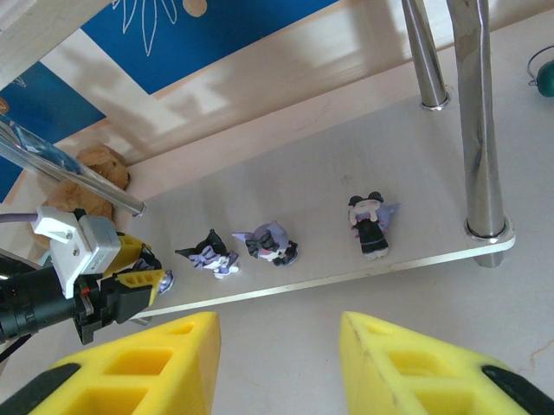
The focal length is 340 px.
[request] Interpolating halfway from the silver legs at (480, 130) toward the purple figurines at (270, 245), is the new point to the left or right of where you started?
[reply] left
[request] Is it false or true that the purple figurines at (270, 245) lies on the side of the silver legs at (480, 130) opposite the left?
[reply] false
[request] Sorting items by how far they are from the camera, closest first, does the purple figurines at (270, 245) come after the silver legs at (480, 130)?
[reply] yes
